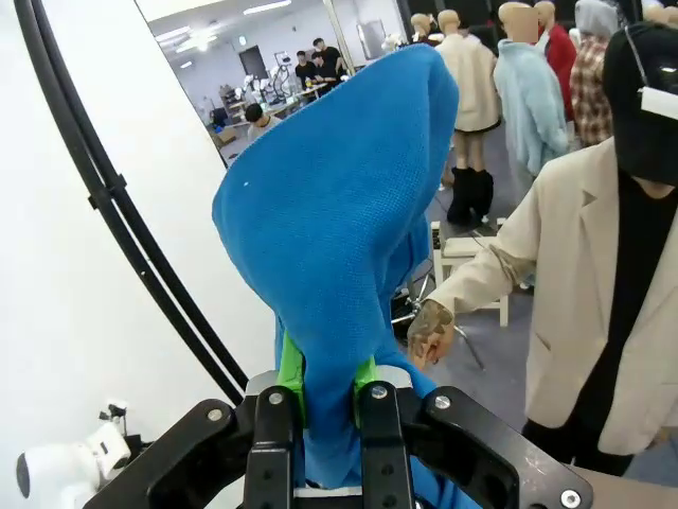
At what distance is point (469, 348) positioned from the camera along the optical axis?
2.145 metres

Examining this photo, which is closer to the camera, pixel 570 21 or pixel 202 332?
pixel 202 332

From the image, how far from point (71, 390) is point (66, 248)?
0.316 m

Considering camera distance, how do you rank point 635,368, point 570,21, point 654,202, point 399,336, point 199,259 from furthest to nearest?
1. point 570,21
2. point 399,336
3. point 199,259
4. point 635,368
5. point 654,202

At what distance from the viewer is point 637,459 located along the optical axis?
1231mm

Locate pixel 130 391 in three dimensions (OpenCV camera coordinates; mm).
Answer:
(-516, 324, 798)

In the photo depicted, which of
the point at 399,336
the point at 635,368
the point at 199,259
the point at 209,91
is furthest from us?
the point at 209,91

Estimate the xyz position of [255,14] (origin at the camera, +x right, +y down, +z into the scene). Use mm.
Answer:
(-1304, -3642, 4843)

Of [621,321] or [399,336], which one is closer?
[621,321]

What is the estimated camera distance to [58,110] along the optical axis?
42.0 centimetres

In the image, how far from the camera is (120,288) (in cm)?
81.4

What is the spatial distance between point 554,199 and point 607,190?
0.350 feet

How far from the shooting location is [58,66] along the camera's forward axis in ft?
1.367

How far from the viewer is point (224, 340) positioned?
1.149m

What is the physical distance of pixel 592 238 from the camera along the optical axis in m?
0.521

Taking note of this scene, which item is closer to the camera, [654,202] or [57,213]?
[654,202]

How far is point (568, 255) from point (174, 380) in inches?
37.78

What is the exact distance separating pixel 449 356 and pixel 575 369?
5.132 feet

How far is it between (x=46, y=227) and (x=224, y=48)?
5.176 meters

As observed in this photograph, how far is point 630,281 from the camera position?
1.602ft

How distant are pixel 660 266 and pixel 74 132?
88.6 cm

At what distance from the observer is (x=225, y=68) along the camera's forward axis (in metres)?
4.886

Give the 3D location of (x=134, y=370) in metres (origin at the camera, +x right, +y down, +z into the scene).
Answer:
(-0.513, 0.274, 0.820)
